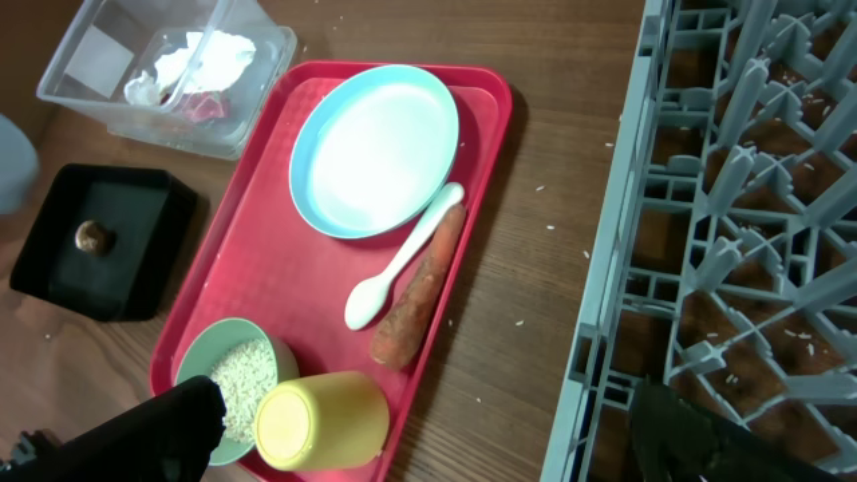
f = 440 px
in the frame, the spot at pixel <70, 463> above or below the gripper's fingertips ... below
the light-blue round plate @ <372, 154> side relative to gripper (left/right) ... left
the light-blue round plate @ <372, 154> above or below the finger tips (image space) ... above
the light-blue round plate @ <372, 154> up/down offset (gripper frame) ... down by 3.2 cm
